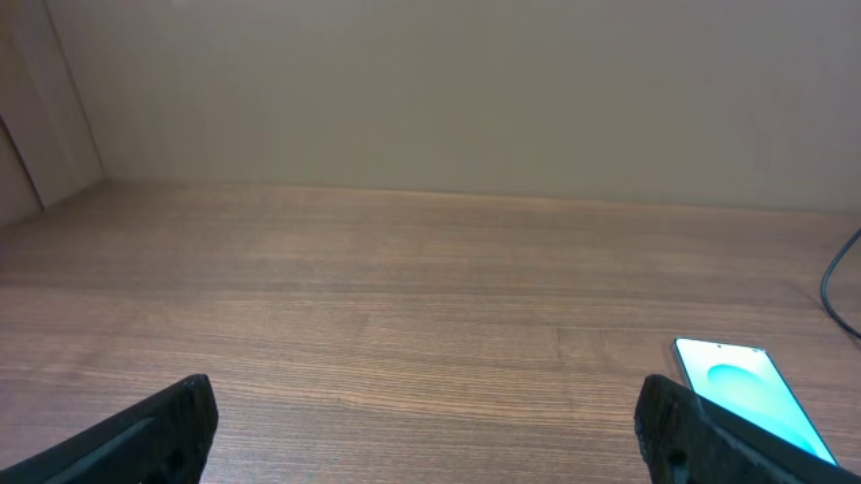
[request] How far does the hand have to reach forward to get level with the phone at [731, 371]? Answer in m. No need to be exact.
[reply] 0.18 m
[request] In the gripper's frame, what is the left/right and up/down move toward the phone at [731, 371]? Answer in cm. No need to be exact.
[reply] right: 23 cm, down: 16 cm
